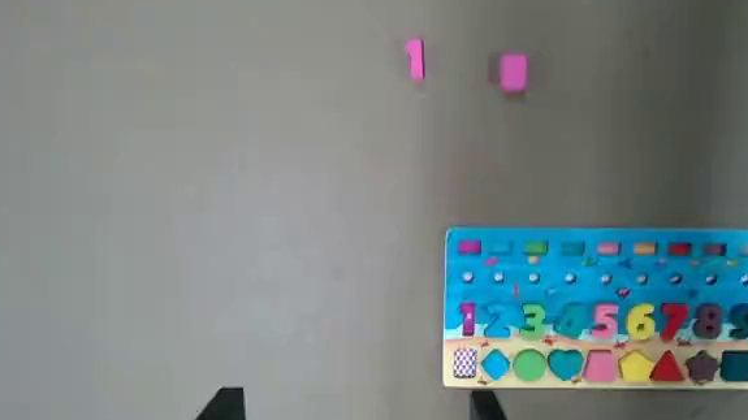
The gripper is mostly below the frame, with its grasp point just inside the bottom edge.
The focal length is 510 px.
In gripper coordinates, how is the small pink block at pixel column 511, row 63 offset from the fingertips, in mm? 126 right, 183 up, 370 forward
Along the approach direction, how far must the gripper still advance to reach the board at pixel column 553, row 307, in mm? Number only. 386
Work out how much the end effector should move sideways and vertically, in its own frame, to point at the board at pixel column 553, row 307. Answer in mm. 183 right, 69 down
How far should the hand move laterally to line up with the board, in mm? 183 right
